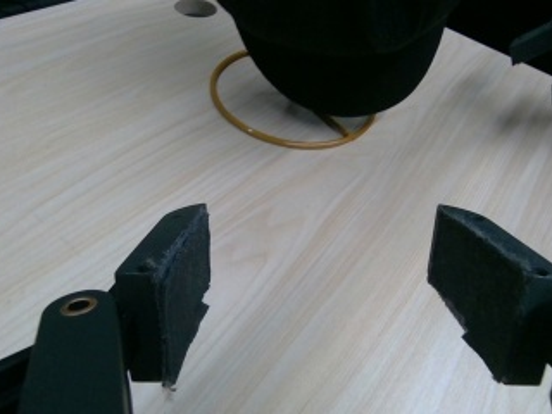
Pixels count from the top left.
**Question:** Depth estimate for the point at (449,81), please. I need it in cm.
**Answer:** about 42.3 cm

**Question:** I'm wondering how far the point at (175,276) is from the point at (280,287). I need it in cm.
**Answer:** about 16.4 cm

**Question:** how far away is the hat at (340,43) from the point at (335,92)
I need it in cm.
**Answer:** about 6.1 cm

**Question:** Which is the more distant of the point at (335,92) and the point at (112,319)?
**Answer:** the point at (335,92)

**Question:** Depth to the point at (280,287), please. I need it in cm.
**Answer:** about 23.3 cm

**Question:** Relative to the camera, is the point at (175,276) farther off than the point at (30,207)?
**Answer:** no

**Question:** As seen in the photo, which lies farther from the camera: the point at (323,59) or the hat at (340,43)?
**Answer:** the point at (323,59)

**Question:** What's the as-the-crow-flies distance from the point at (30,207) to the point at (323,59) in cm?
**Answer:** about 22.1 cm

